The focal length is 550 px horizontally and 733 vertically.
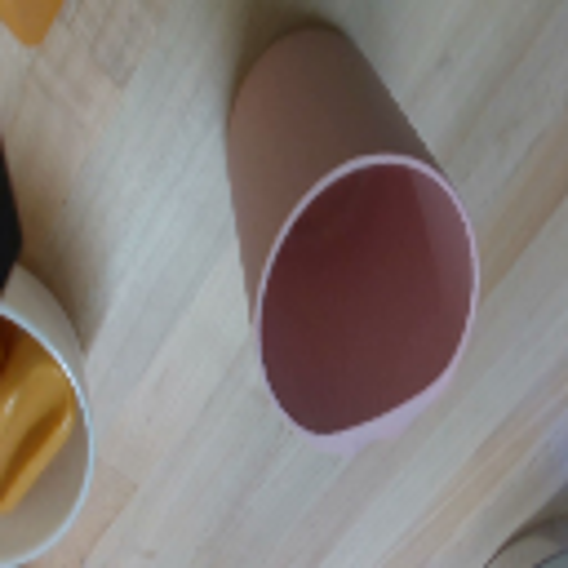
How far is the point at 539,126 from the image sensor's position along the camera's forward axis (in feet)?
0.905

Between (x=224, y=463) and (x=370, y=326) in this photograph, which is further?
(x=224, y=463)

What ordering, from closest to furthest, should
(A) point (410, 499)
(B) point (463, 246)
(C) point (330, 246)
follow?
(B) point (463, 246) → (C) point (330, 246) → (A) point (410, 499)

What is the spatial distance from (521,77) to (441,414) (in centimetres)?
15.8

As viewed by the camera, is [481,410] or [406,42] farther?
[481,410]

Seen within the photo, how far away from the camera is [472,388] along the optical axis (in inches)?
13.37

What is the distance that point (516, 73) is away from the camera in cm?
26.2

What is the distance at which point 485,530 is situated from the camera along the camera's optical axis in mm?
400

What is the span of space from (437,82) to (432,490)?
0.691 ft

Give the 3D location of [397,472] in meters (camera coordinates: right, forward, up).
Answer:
(0.073, 0.357, -0.092)

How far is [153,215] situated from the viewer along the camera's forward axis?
0.834 feet

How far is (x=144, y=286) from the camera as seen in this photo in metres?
0.268

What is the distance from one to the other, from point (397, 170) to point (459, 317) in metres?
0.063

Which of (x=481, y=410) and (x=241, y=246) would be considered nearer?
(x=241, y=246)

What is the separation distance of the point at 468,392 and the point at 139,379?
197 mm

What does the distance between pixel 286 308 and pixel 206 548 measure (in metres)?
0.177

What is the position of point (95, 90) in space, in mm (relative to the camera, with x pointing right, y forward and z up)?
(-79, 230, 60)

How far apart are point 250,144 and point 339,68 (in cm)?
3.9

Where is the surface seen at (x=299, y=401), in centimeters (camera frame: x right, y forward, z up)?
(0.5, 19.8, -3.2)

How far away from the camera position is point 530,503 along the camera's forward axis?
398 mm

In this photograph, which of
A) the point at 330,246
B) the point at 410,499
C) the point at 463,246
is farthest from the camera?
the point at 410,499

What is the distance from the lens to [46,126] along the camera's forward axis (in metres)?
0.232

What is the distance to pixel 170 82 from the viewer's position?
0.232 m
